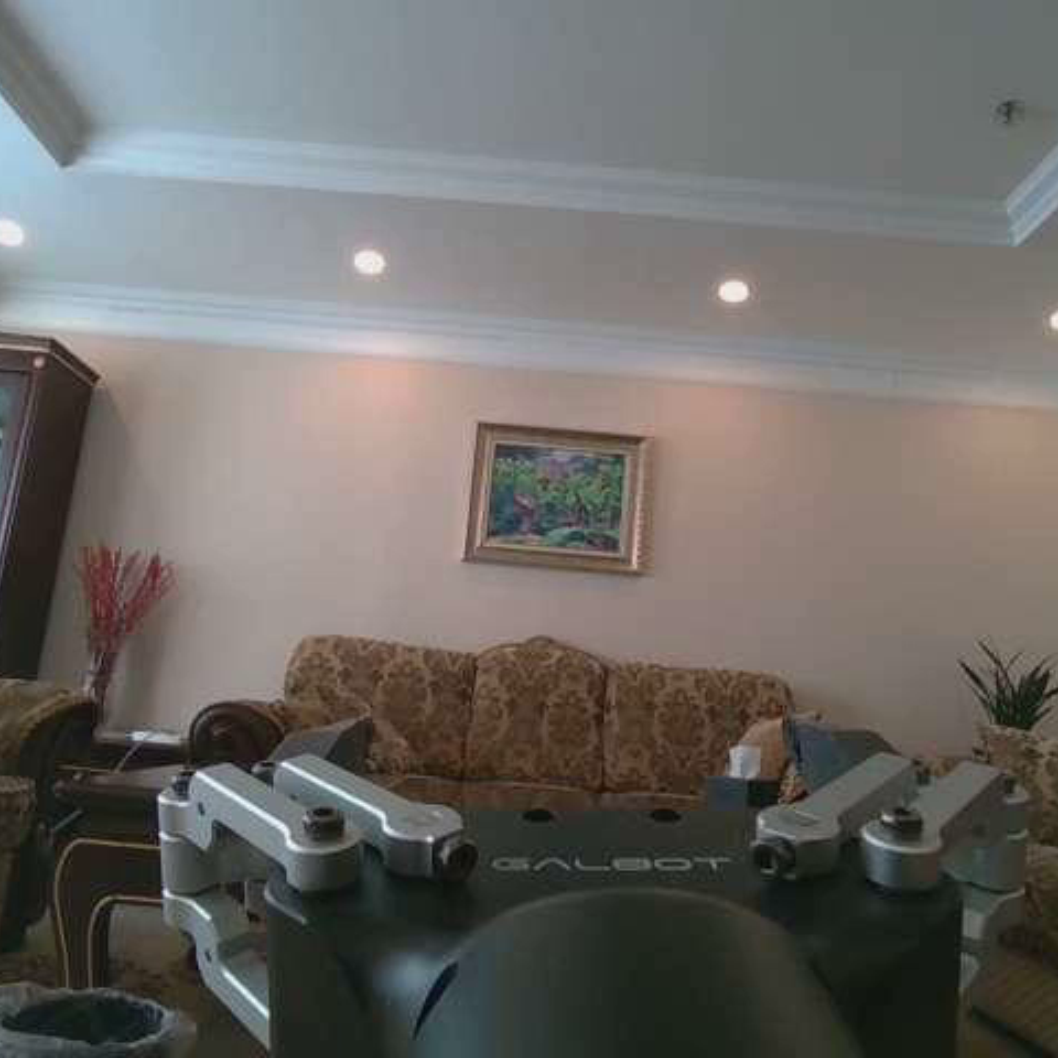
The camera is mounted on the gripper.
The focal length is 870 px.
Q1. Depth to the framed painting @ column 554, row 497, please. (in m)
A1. Roughly 3.888 metres from the viewpoint.

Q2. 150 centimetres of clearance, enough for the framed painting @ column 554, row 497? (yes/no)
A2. yes

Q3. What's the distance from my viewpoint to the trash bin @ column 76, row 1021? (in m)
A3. The depth is 1.164 metres.

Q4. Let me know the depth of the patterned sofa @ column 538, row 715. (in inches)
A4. Looks like 133.3 inches.

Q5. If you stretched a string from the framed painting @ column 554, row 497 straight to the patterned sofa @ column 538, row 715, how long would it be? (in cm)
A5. That's roughly 101.3 centimetres.

